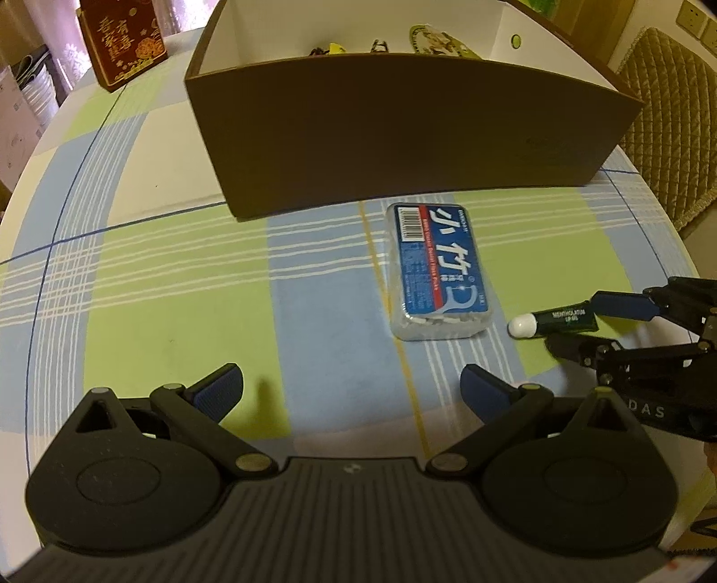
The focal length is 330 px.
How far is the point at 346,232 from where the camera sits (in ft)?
0.75

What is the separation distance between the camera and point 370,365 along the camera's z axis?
18.8 cm

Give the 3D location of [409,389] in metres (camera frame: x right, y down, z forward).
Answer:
(0.033, 0.059, 0.182)

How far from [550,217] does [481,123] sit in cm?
11.6

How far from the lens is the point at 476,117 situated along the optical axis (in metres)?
0.18

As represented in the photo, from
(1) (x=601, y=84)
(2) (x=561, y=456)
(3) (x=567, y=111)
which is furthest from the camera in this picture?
(1) (x=601, y=84)

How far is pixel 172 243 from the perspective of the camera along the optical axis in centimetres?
22.0

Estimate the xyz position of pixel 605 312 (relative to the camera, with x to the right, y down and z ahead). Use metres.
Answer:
(0.176, 0.019, 0.184)

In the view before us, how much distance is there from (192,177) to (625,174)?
0.48 m

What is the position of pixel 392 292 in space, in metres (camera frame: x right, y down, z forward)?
(0.023, 0.004, 0.193)

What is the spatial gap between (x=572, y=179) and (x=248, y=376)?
0.32 m

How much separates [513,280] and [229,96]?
21.3cm

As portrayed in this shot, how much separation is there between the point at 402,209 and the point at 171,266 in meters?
0.16

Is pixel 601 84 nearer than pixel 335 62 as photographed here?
No

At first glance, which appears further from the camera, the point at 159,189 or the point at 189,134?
the point at 189,134

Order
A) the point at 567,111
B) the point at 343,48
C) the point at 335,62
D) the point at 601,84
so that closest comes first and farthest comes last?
the point at 335,62
the point at 567,111
the point at 601,84
the point at 343,48

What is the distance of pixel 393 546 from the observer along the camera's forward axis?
0.128 ft

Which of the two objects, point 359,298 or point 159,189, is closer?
point 359,298

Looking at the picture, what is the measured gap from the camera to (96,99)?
31.9 cm

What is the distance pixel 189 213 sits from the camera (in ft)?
0.77

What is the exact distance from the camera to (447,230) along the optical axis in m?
0.20

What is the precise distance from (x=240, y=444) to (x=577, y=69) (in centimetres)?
39.1

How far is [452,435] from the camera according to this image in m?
0.17
